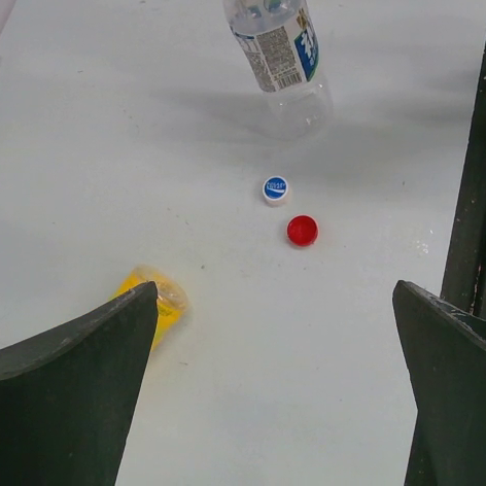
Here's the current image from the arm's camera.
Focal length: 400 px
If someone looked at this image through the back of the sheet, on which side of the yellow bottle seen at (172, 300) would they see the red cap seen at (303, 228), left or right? left
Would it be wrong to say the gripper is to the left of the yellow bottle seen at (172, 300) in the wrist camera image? yes
